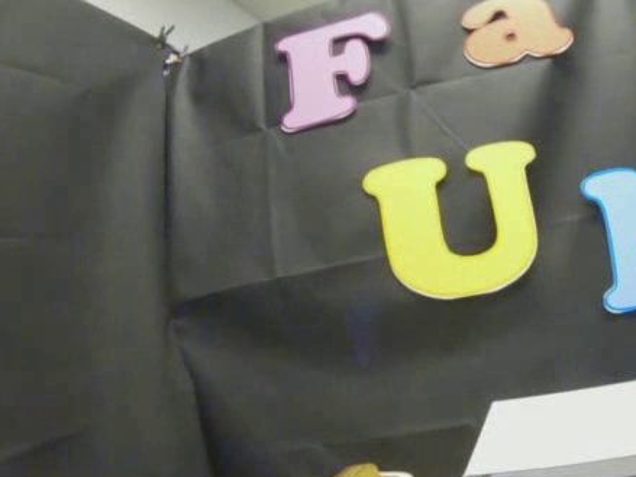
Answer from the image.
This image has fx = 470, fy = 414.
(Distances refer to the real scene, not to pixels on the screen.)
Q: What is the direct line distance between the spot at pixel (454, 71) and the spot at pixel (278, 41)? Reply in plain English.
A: The vector from the spot at pixel (454, 71) to the spot at pixel (278, 41) has a length of 20.1 inches.
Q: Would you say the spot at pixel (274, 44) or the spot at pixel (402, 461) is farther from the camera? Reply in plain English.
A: Between the spot at pixel (274, 44) and the spot at pixel (402, 461), the object deeper in the scene is the spot at pixel (274, 44).
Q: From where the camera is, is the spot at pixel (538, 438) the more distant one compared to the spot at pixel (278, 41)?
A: no
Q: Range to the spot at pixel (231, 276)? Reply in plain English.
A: From the viewpoint of this photo, the spot at pixel (231, 276) is 39.4 inches away.
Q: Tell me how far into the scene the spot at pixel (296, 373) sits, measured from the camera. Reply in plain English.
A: The distance from the camera to the spot at pixel (296, 373) is 36.4 inches.
